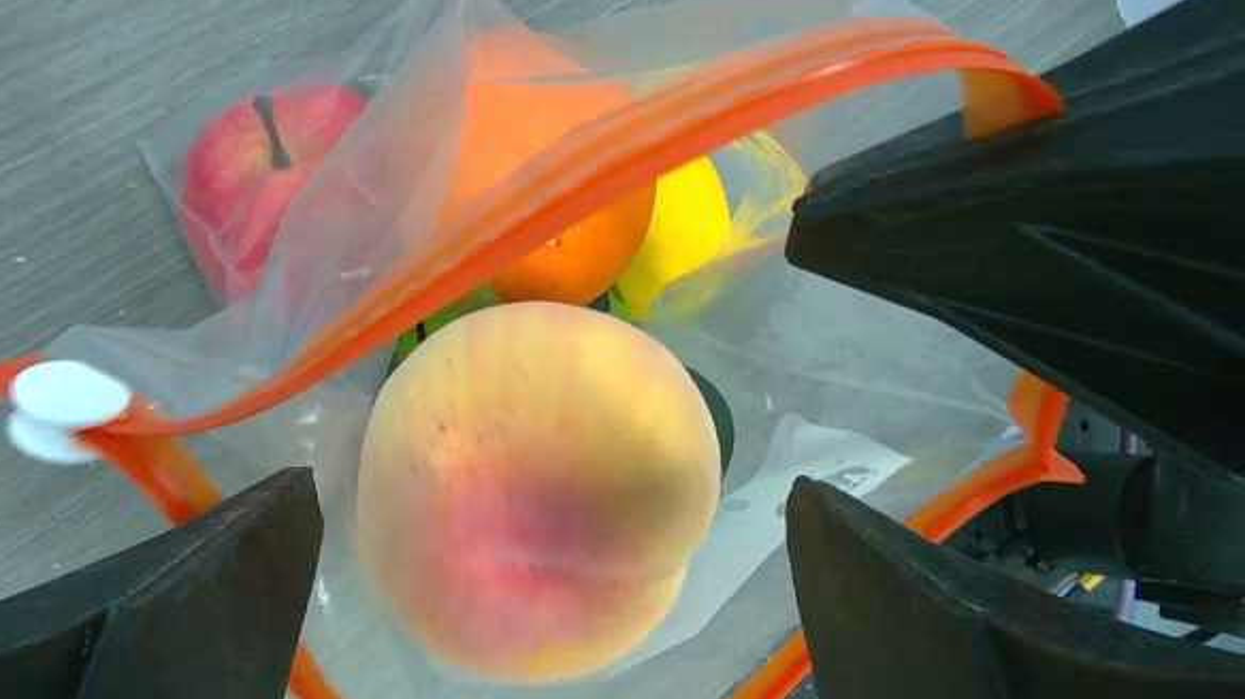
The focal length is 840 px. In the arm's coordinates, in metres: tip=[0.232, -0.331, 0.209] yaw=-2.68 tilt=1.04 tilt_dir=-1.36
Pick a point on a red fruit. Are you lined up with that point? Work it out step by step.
Red fruit: pixel (261, 148)
Spot straight below the gripper: (550, 490)
Error right in the picture ≈ -0.048 m
Error up in the picture ≈ 0.100 m
Picture right, in the arm's axes = (cos(yaw), sin(yaw)) = (cos(-2.68), sin(-2.68)) = (-0.895, -0.445)
Picture up, in the arm's axes = (-sin(yaw), cos(yaw)) = (0.445, -0.895)
Move = error right × picture right + error up × picture up = -0.048 × (-0.895, -0.445) + 0.100 × (0.445, -0.895) = (0.087, -0.068) m
Goal = tip + move = (0.232, -0.331) + (0.087, -0.068) = (0.319, -0.399) m
Length of the move = √(0.087² + (-0.068)²) = 0.110 m
Lined up (within 0.02 m)? 0.110 ≥ 0.02, so no
